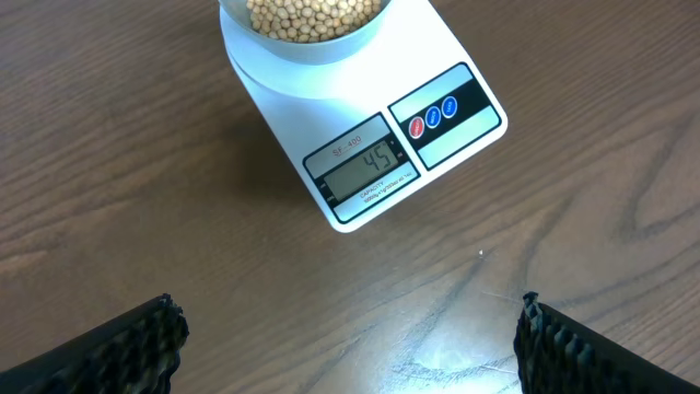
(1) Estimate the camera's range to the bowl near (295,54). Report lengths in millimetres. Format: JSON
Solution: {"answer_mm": 220}
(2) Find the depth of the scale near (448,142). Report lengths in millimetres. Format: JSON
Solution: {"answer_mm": 258}
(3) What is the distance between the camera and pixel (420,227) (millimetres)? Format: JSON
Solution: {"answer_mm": 265}
